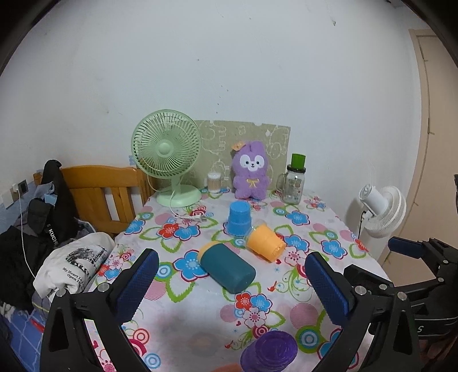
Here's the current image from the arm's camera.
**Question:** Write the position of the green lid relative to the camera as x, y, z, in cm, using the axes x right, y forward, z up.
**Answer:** [24.1, 58.5, 13.6]

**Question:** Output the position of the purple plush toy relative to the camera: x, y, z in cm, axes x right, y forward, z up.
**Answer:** [7.6, 63.5, 10.6]

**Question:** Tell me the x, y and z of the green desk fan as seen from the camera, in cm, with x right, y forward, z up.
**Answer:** [-18.6, 47.7, 12.1]

